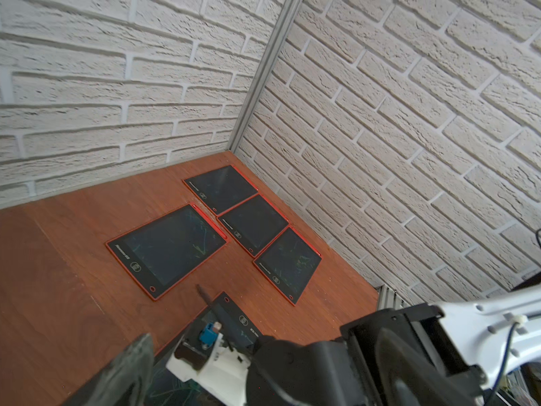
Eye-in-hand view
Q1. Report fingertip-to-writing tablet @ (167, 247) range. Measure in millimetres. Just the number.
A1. 442

